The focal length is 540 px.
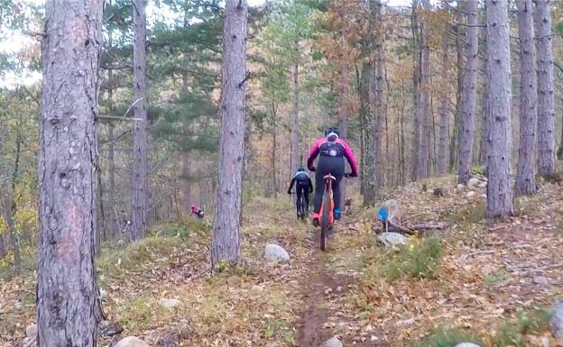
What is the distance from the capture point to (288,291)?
7270 mm

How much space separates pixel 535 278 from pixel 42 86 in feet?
17.5

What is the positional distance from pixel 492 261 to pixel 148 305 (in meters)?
4.45

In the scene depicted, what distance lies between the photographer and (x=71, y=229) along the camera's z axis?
14.2 ft

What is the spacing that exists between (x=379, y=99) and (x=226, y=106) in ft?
26.0

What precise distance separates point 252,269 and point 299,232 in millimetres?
3714

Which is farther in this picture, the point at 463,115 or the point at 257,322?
the point at 463,115

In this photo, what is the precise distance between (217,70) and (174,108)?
2.80m

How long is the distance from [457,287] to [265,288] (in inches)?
99.8

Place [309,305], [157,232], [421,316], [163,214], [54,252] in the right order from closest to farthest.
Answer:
[54,252]
[421,316]
[309,305]
[157,232]
[163,214]

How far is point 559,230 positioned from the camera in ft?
26.3

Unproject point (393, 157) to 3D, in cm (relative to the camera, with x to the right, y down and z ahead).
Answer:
(946, -137, 4525)

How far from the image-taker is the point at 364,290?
6.52 metres

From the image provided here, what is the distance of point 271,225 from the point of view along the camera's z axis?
42.1 feet

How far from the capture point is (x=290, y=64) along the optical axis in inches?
1031

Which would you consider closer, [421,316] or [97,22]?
[97,22]

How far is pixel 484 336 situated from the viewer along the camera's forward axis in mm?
4430

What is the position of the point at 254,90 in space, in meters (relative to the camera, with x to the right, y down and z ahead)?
(-1.53, -4.78, 30.94)

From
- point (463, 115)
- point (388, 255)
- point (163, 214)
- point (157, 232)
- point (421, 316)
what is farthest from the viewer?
point (163, 214)

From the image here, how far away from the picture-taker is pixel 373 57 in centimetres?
1488

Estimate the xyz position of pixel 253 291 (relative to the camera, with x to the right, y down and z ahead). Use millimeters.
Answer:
(-377, 1567, 7125)

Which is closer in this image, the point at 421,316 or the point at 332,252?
the point at 421,316

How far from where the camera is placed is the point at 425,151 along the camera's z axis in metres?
23.1
